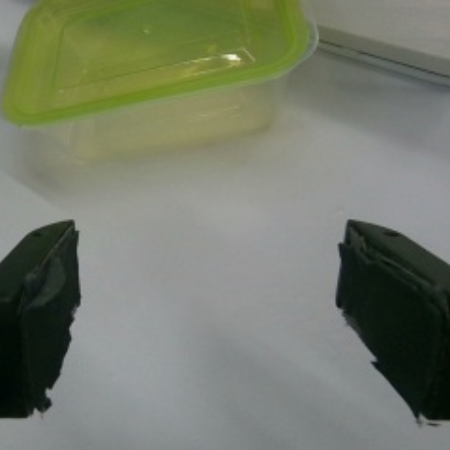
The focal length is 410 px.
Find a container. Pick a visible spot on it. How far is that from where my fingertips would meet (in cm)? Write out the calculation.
Where the fingertips would meet: pixel (205, 248), depth ~ 11.2 cm
Container: pixel (152, 57), depth ~ 24.5 cm
Ahead = object depth - fingertip depth = 24.5 - 11.2 = 13.3 cm
Right of the fingertips ~ -2.1 cm
Down from the fingertips ~ -10.7 cm
Straight-line distance = sqrt(ahead**2 + right**2 + down**2) = sqrt(13.3**2 + (-2.1)**2 + (-10.7)**2) = 17.2 cm
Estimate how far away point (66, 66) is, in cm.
22.5
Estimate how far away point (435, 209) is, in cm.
17.7
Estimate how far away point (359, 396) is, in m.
0.151
